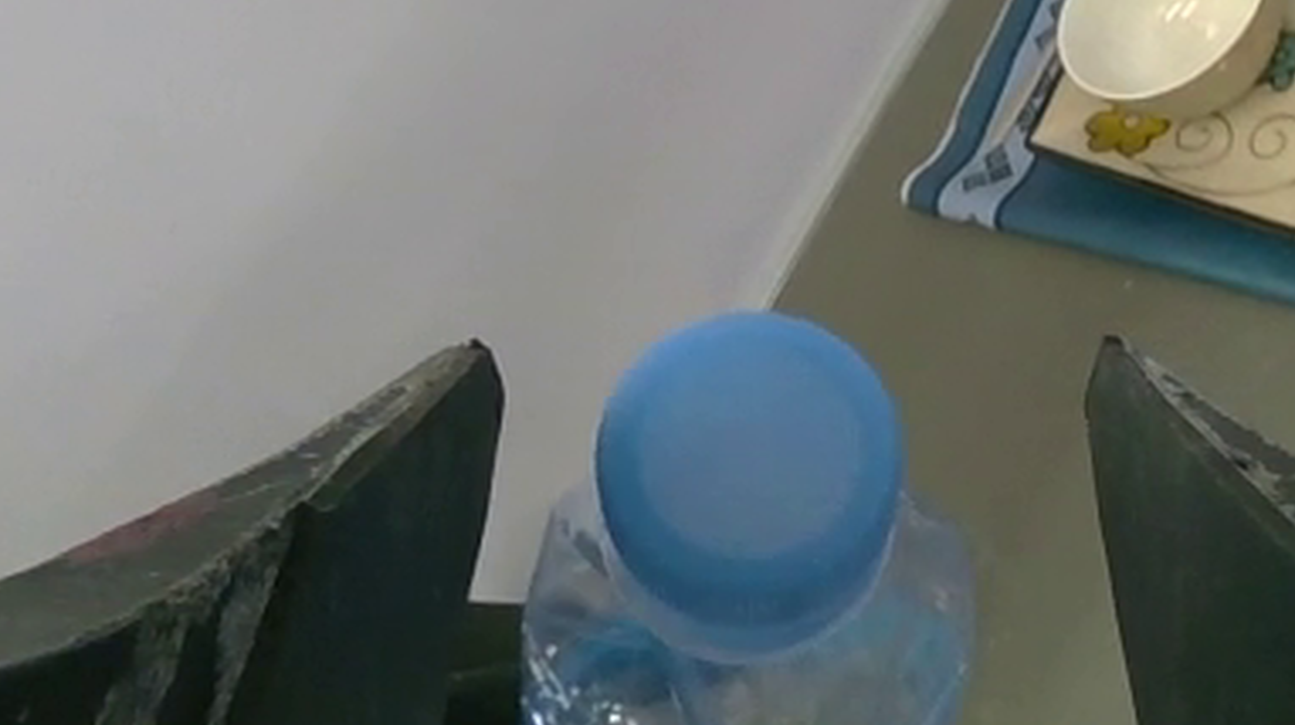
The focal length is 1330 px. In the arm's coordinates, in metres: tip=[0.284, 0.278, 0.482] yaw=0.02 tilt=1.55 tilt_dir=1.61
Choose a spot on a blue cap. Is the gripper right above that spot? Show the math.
Blue cap: at (747, 452)
Spot straight below the gripper: (793, 370)
Offset right in the image: about -0.001 m
Offset up in the image: about -0.012 m
Image right, in the arm's axes = (cos(yaw), sin(yaw)) = (cos(0.02), sin(0.02)) = (1.000, 0.020)
Image up, in the arm's axes = (-sin(yaw), cos(yaw)) = (-0.020, 1.000)
Move = offset right * image right + offset up * image up = -0.001 * (1.000, 0.020) + (-0.012) * (-0.020, 1.000) = (-0.001, -0.012) m
Goal = tip + move = (0.284, 0.278) + (-0.001, -0.012) = (0.283, 0.266) m
Length of the move = sqrt((-0.001)^2 + (-0.012)^2) = 0.012 m
Lined up (within 0.02 m)? 0.012 < 0.02, so yes
